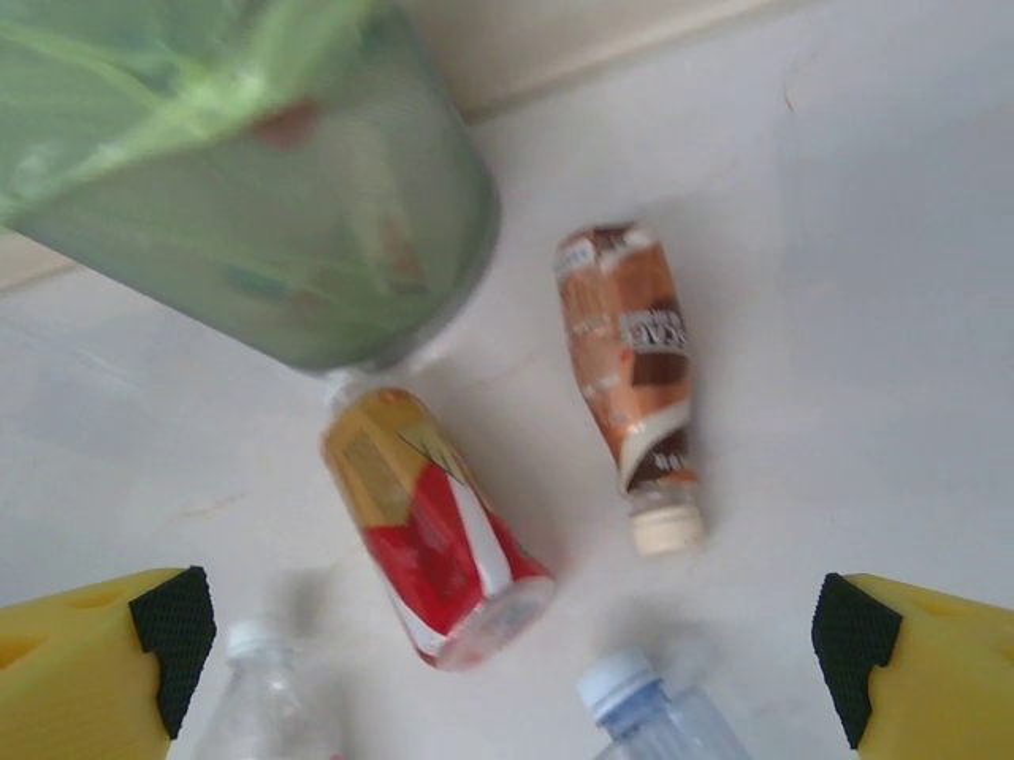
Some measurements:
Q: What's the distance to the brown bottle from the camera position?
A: 29.0 cm.
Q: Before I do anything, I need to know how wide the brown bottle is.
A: 5.1 cm.
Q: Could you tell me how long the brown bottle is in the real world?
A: 16.2 cm.
